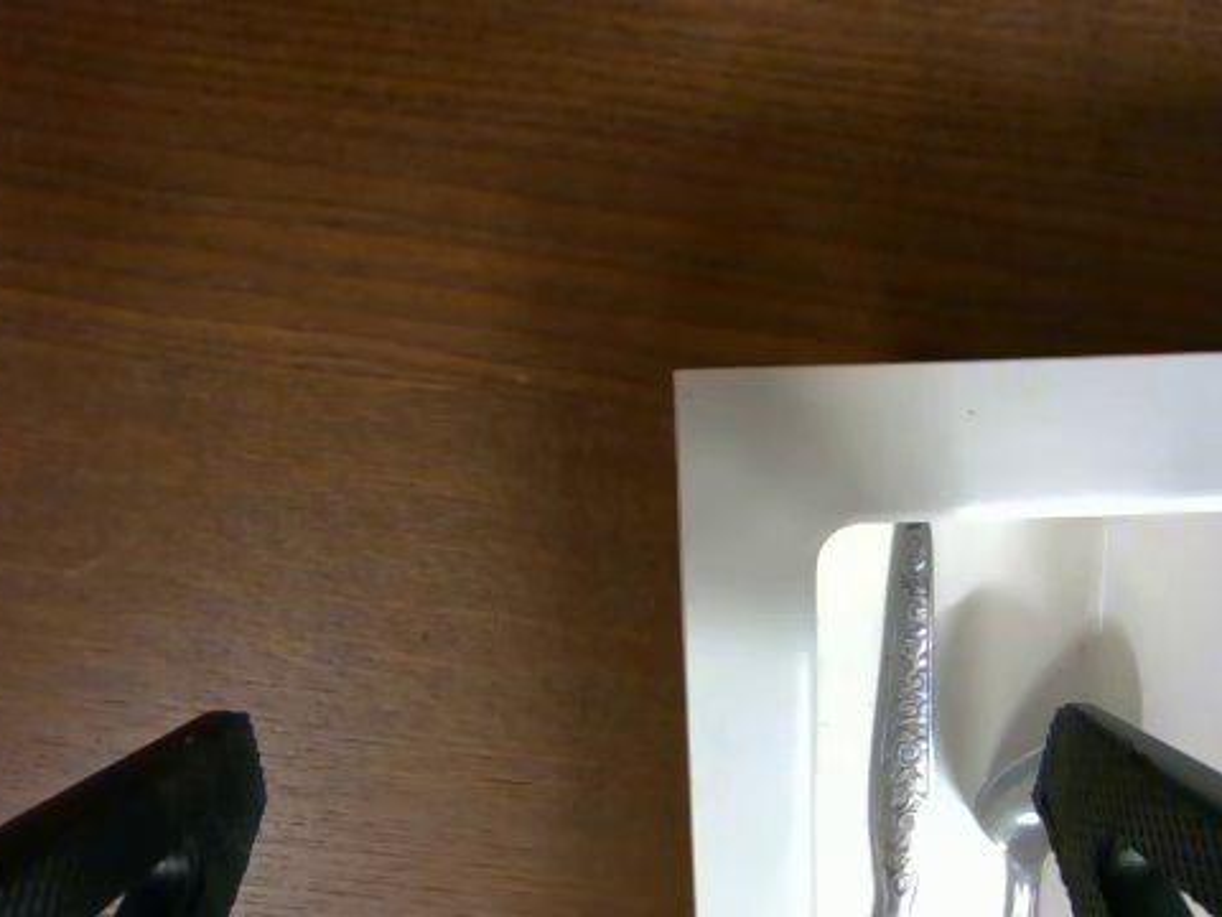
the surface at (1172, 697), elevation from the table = 15 mm.
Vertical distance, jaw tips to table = 68 mm.
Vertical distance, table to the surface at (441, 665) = 0 mm.
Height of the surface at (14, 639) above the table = 0 mm.
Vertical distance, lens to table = 155 mm.
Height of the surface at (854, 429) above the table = 49 mm.
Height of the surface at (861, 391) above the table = 49 mm.
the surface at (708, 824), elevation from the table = 49 mm.
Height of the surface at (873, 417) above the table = 49 mm.
